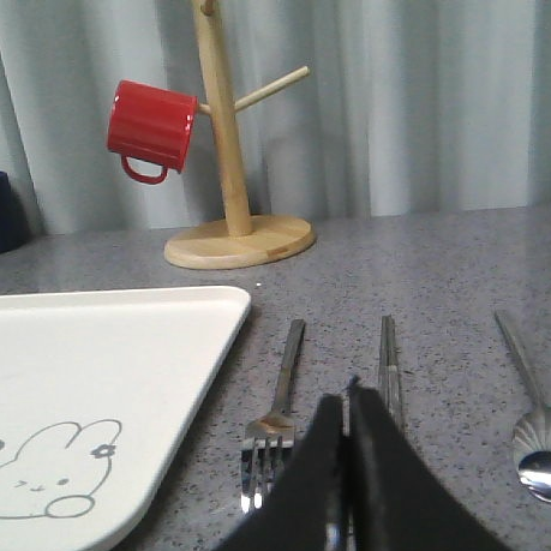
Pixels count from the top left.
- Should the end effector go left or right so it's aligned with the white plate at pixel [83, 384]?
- left
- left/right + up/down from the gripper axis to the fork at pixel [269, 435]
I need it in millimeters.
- left 35 mm / down 90 mm
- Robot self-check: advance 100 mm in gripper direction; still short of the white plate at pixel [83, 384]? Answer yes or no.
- yes
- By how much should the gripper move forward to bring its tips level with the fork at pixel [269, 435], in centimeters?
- 12.5 cm
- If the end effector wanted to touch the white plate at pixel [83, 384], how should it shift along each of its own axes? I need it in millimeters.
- left 158 mm / down 116 mm / forward 212 mm
